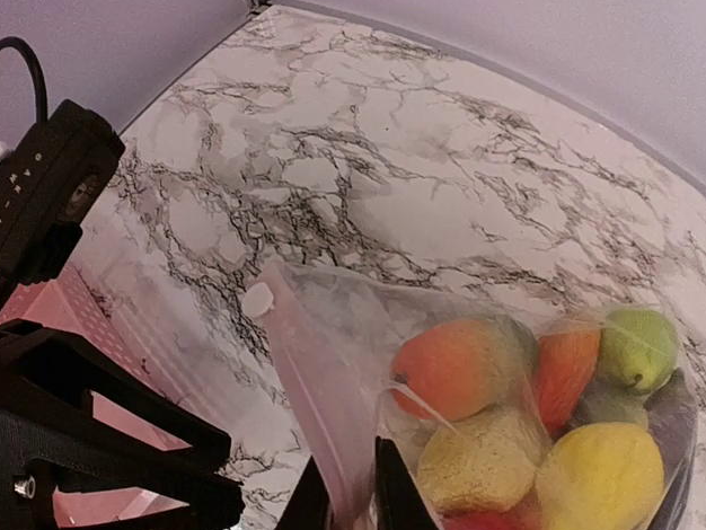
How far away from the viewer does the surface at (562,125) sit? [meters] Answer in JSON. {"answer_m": 0.372}
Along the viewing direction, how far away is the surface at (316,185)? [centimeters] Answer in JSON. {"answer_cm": 35.9}
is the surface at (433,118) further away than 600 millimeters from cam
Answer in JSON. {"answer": false}
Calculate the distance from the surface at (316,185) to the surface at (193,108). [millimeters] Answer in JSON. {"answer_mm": 207}
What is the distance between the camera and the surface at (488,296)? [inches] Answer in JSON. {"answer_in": 12.1}
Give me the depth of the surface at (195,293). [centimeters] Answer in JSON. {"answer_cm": 32.5}
